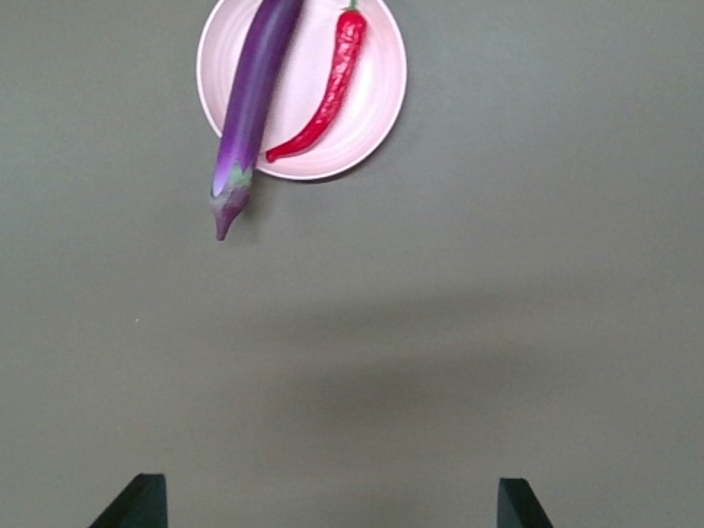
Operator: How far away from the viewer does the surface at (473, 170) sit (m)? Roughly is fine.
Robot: About 0.55 m.
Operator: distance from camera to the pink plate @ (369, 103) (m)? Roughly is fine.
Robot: About 0.55 m.
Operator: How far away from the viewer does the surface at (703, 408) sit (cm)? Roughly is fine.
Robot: About 57 cm.
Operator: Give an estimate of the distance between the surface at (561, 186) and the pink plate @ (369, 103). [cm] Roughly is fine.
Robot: About 20 cm.
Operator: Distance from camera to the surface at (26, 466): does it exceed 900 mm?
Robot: No.
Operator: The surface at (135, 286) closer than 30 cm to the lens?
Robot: No.
